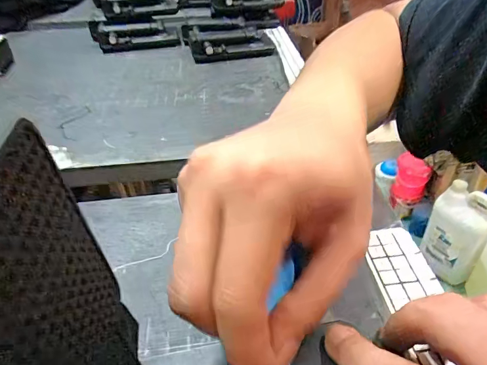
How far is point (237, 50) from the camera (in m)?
0.471
